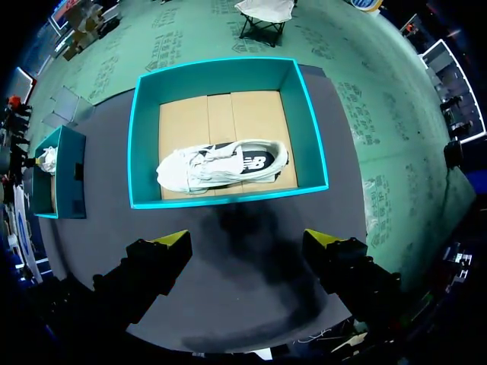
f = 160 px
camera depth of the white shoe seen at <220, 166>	29.3 centimetres
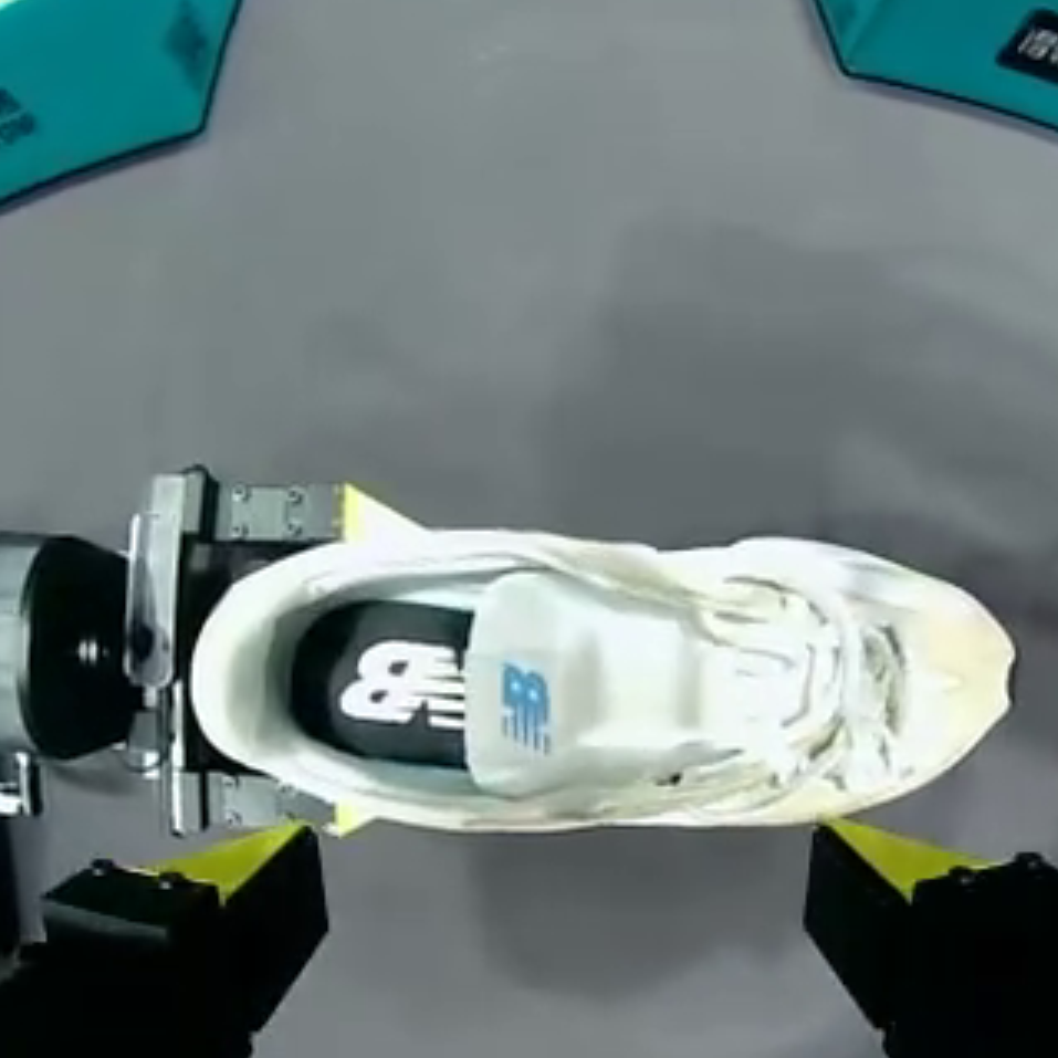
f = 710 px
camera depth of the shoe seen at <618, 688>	20.1 centimetres
